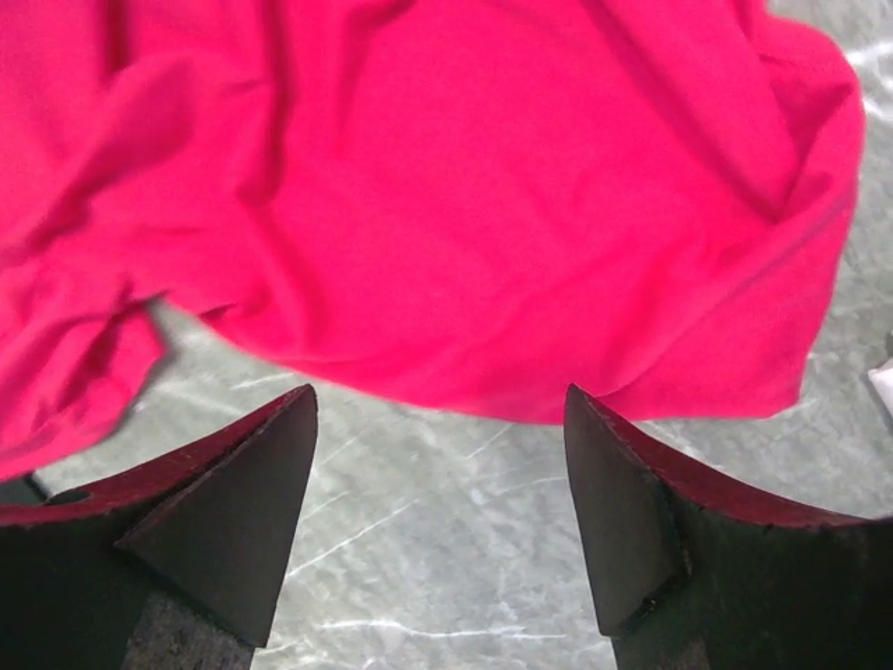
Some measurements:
**Question:** After going 20 centimeters forward, am I still short of the cloth seen at [463, 205]? Answer in JSON.
**Answer:** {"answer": false}

**Question:** Where is the cloth seen at [463, 205] left-right relative to the gripper fingers, and how far, in centimeters? Answer in JSON. Count right as positive.
**Answer:** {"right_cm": 0.7}

